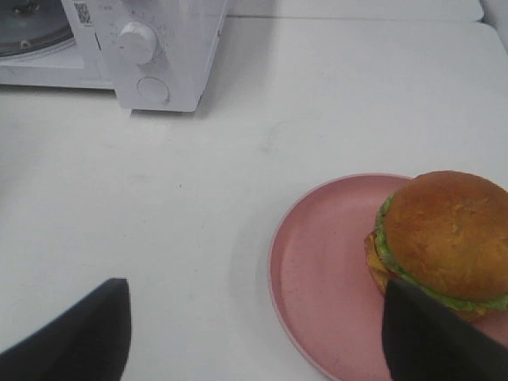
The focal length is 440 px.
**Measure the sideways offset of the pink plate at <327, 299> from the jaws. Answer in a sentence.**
That's 2.5 inches to the right.

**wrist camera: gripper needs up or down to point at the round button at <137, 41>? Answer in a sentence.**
Go up.

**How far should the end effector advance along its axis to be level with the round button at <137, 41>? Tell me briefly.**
Approx. 14.2 inches.

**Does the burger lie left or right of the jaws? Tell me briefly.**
Confirmed: right.

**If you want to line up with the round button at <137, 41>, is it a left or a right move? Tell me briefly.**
Hmm, left.

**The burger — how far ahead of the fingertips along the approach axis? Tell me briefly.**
Approximately 6.2 inches.

